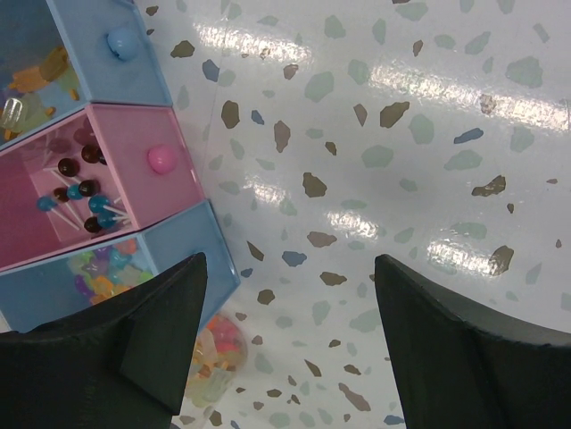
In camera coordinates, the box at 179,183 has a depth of 0.25 metres.
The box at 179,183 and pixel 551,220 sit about 0.24 metres from each other.
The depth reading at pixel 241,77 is 0.24 metres.
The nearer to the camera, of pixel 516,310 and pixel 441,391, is pixel 441,391.
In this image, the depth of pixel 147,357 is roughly 0.09 metres.
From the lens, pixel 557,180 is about 0.20 metres away.
